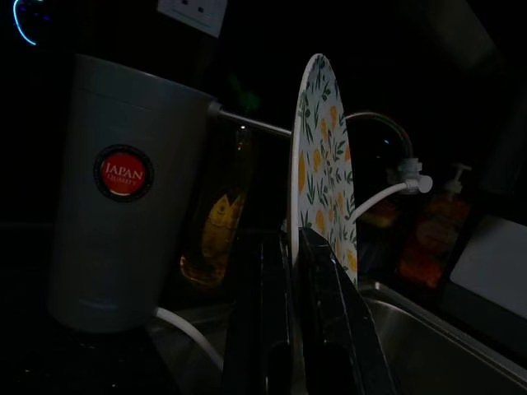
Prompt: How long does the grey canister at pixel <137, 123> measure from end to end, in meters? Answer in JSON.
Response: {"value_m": 0.231}

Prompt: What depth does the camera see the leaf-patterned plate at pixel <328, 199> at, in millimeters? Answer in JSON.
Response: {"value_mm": 186}

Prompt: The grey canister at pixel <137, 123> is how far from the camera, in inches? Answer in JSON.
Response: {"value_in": 10.5}

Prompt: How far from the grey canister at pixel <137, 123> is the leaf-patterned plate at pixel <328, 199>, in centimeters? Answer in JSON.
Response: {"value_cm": 16.9}

